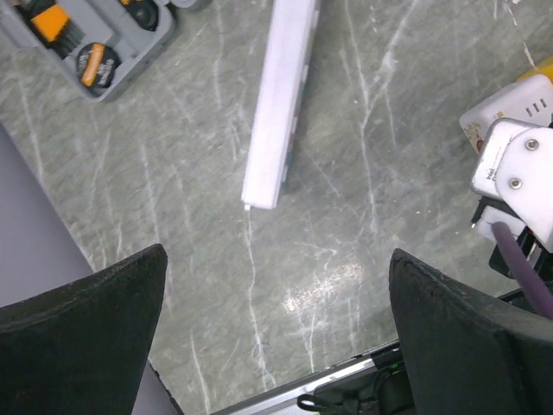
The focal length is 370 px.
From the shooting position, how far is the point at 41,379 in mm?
76

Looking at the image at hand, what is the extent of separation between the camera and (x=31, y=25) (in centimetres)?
37.8

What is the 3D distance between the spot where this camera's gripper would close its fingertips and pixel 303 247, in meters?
0.250

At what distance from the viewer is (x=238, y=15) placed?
0.364 m

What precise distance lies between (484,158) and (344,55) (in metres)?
0.210

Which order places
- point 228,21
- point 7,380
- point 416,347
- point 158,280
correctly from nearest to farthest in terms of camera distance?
point 7,380 → point 416,347 → point 158,280 → point 228,21

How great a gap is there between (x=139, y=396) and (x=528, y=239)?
1.453 feet

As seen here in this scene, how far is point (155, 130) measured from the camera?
39.9cm

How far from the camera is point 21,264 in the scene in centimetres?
40.0

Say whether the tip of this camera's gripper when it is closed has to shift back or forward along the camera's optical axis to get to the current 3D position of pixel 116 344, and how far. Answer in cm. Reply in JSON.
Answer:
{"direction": "back", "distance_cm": 4.3}

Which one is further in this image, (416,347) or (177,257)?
(177,257)

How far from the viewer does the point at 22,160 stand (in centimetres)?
46.8

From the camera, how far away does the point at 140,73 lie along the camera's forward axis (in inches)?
15.36

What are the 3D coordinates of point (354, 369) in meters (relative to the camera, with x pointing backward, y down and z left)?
(-0.410, 0.181, -0.088)

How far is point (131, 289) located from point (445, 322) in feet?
0.297

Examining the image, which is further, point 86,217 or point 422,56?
point 86,217

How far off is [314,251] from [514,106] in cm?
22.3

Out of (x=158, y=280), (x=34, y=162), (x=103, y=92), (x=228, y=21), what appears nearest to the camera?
(x=158, y=280)

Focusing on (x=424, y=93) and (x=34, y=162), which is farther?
(x=34, y=162)

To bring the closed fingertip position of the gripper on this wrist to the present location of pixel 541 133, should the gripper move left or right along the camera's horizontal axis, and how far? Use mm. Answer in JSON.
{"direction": "right", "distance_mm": 127}

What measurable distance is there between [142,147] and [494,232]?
1.132ft

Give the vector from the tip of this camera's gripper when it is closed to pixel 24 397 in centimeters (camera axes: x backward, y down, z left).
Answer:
(7.7, 1.8, 4.8)

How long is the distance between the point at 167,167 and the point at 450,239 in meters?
0.305

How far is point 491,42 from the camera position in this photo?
1.086 feet

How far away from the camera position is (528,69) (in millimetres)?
330

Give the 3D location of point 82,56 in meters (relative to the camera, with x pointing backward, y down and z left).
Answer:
(-0.379, -0.150, 0.193)

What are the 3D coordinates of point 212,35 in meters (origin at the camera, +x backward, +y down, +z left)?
(-0.372, -0.170, 0.063)
